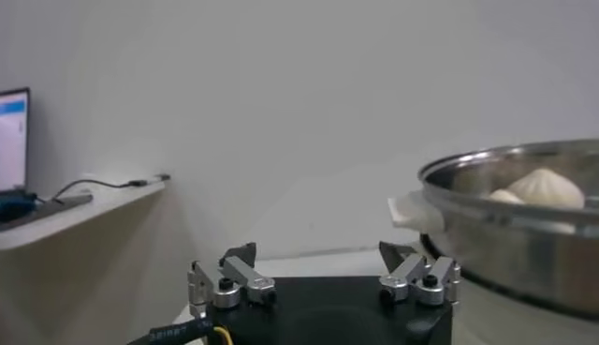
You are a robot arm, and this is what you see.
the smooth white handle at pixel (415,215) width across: 4.2 centimeters
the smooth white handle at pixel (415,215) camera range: 28.9 centimeters
